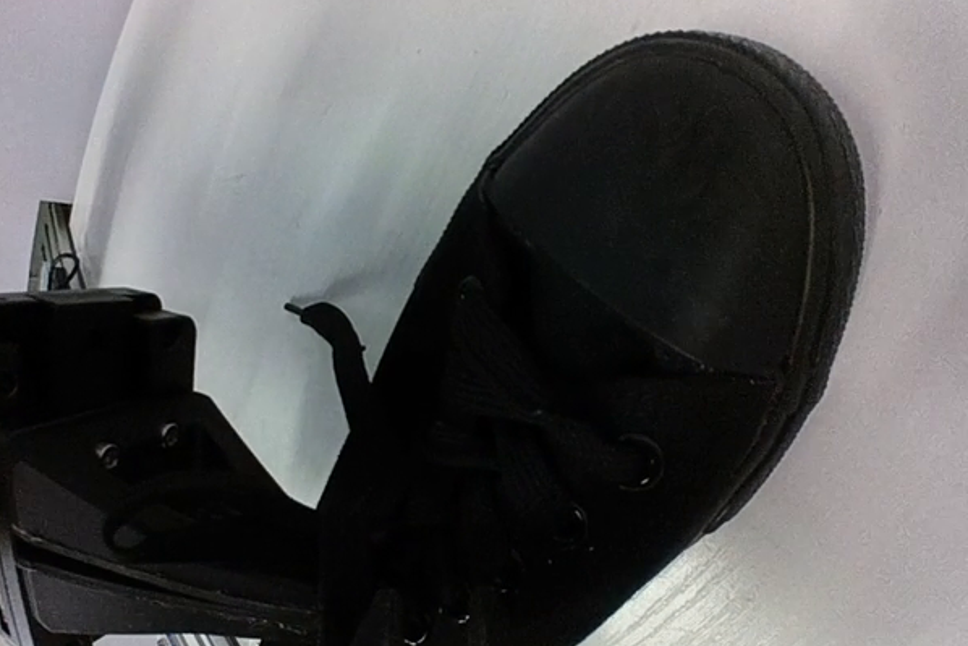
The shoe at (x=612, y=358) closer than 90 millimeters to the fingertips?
yep
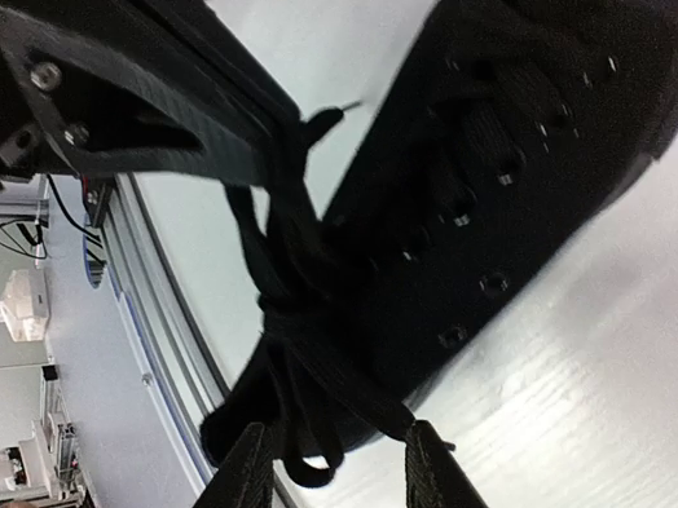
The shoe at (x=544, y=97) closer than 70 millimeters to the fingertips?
nope
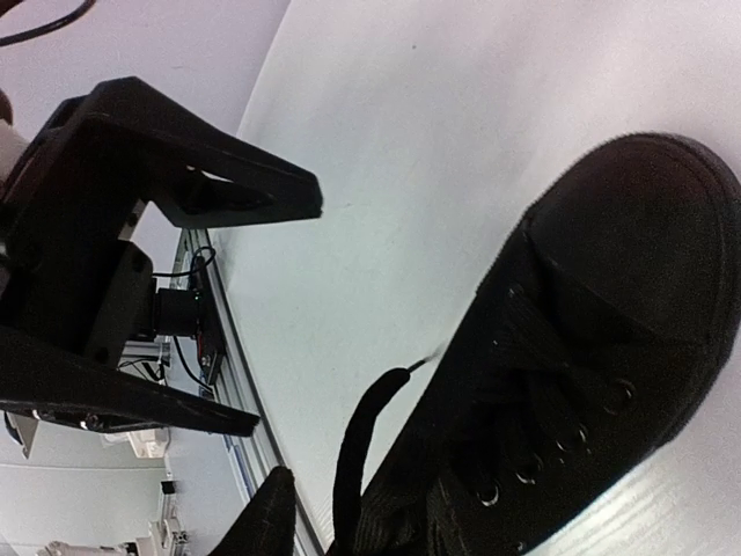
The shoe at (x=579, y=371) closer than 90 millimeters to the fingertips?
yep
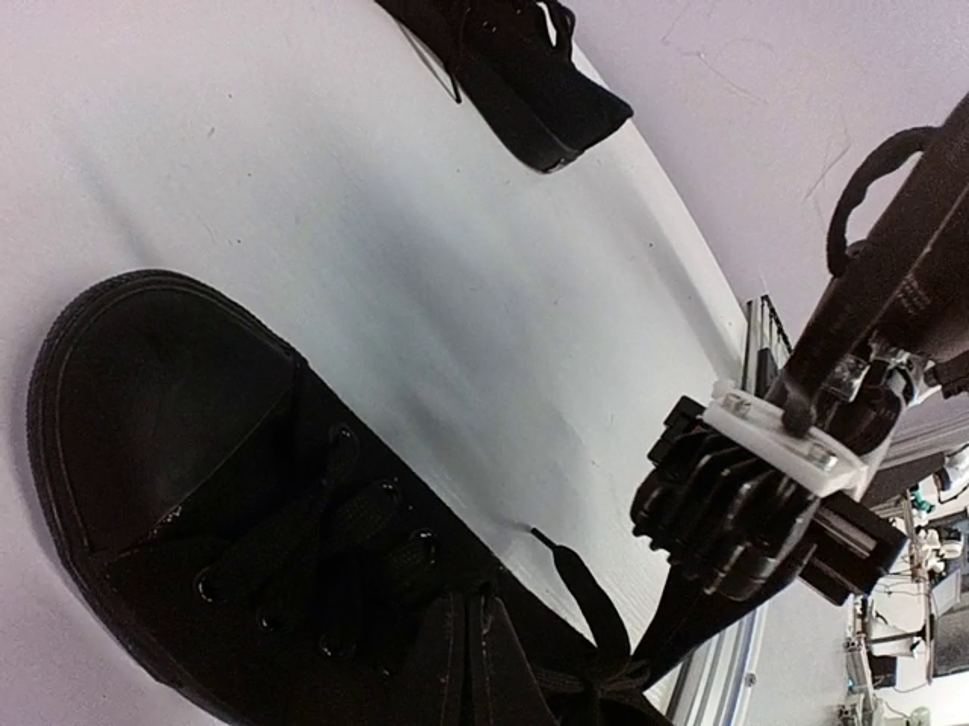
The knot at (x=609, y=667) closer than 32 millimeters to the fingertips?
nope
